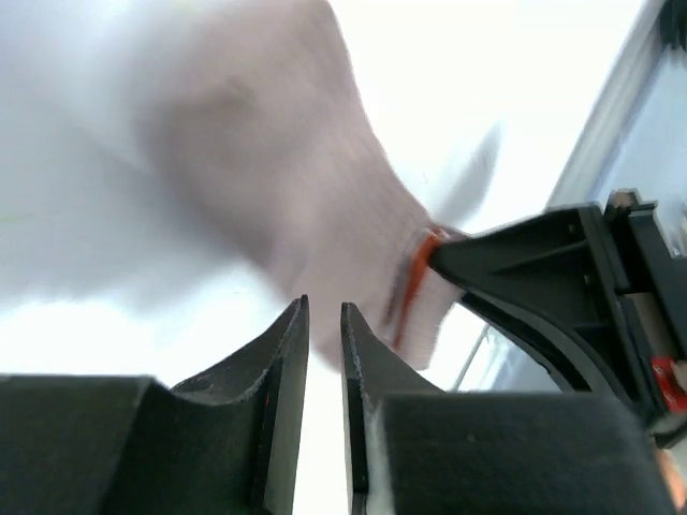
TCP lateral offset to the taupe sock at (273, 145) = 2.1cm to the left
